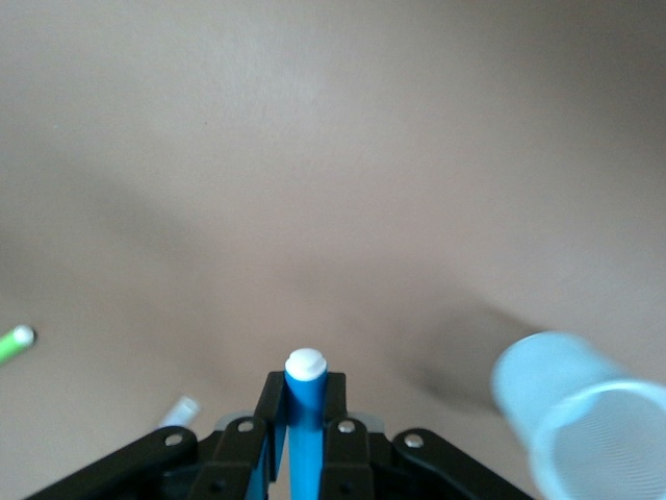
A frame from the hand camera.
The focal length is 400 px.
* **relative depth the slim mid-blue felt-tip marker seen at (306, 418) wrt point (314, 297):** -175 millimetres
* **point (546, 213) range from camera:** 300 millimetres
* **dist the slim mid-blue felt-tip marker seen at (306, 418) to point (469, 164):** 227 millimetres
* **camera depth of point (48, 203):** 328 millimetres
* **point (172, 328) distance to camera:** 334 millimetres
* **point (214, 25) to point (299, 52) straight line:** 68 millimetres
